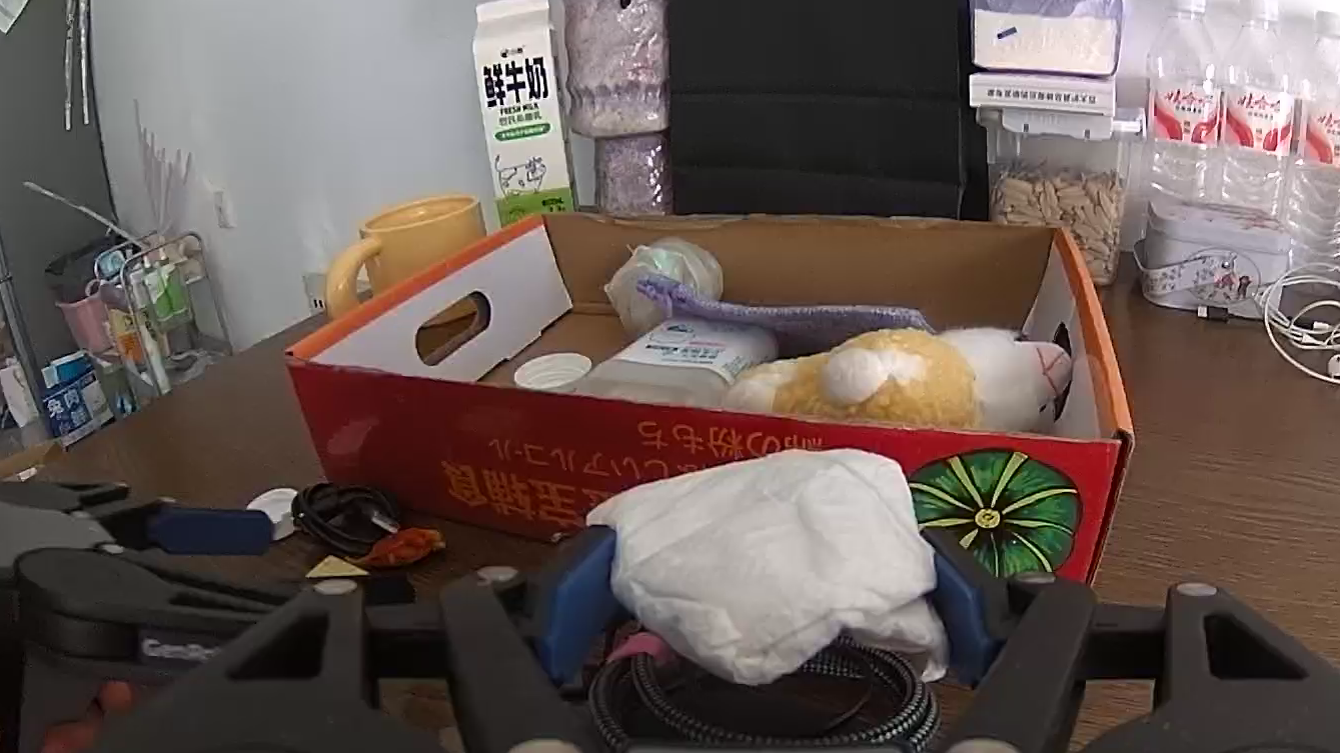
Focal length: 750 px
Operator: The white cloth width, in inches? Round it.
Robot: 2 inches wide.
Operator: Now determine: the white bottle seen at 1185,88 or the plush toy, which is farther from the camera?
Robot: The white bottle is the farther one.
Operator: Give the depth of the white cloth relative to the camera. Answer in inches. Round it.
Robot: 4 inches.
